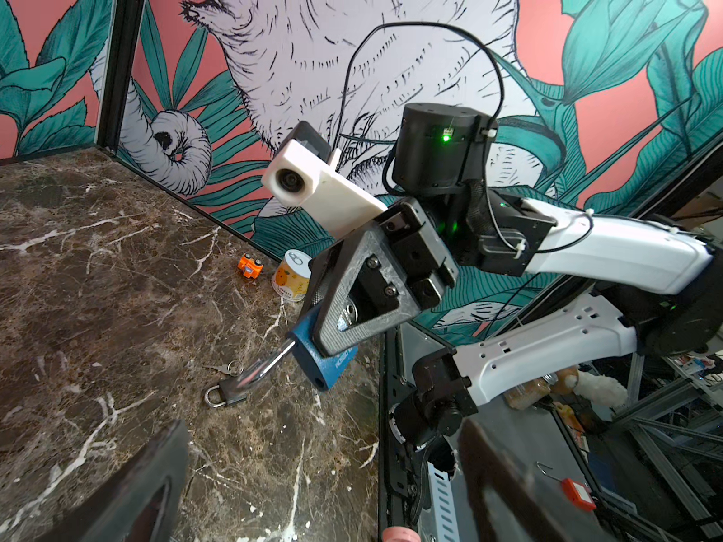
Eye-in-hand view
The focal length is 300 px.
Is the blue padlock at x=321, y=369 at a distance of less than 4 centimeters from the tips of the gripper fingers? No
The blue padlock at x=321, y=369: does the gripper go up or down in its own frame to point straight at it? Down
